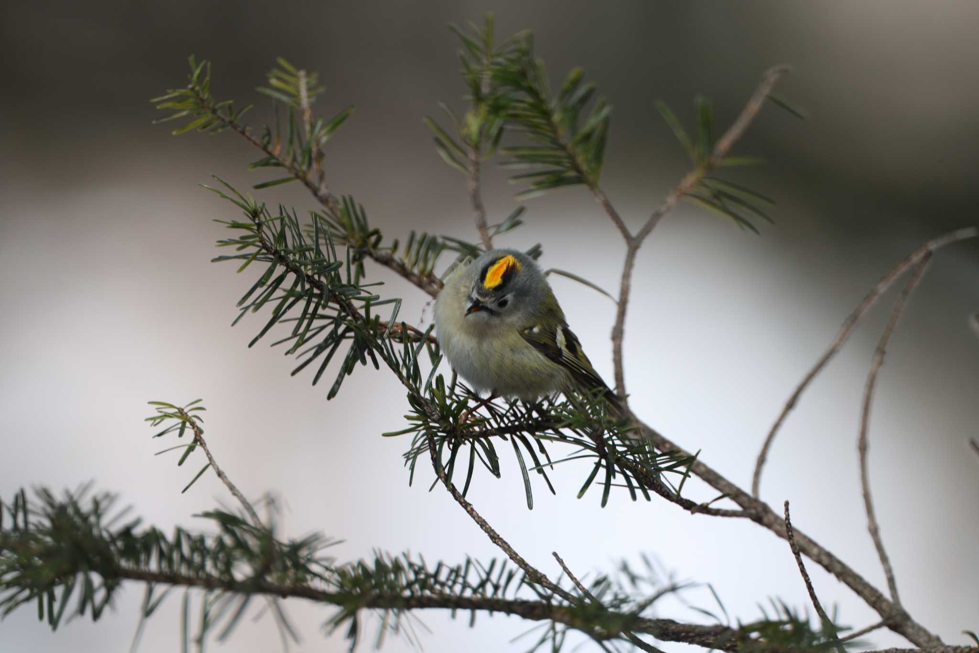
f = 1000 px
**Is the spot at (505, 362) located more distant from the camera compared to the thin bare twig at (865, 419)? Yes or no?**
Yes.

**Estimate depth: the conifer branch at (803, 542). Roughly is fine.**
Approximately 30 cm.

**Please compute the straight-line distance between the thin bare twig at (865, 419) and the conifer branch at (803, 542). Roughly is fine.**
Approximately 5 cm.

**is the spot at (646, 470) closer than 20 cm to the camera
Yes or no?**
No.

